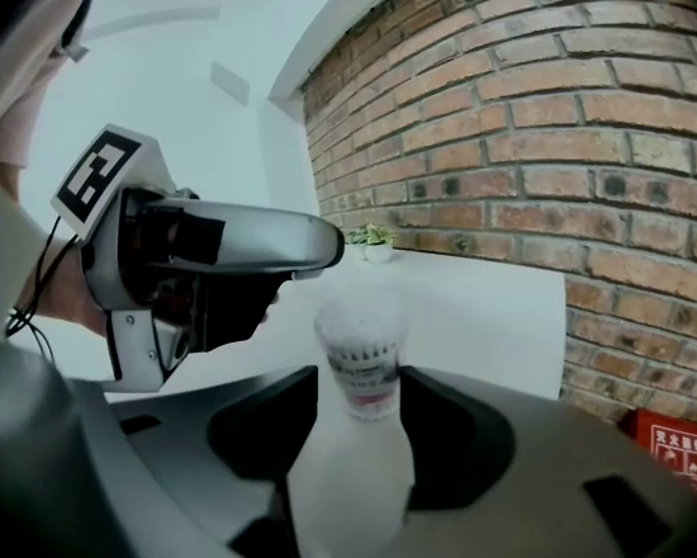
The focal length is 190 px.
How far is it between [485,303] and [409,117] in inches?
16.58

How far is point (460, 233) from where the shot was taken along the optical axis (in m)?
0.355

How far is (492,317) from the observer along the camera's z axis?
0.593 ft

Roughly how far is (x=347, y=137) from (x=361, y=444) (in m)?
0.691

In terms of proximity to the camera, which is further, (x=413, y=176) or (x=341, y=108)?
(x=341, y=108)

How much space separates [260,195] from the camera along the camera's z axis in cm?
71.0

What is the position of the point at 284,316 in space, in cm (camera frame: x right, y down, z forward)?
(-9.6, 5.6, 27.8)

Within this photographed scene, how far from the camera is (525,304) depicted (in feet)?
0.593

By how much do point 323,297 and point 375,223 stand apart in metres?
0.327

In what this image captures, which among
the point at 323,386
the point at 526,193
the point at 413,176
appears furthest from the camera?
the point at 413,176

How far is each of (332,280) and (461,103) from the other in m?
0.435

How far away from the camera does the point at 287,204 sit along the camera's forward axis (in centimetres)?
74.1

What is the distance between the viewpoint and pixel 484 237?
316 millimetres

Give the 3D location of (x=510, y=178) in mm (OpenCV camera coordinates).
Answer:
(275, -170, 240)

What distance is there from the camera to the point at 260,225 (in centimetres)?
7.5

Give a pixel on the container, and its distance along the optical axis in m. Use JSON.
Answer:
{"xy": [363, 368], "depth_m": 0.092}

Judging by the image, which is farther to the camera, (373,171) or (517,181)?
(373,171)

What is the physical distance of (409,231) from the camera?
461 millimetres
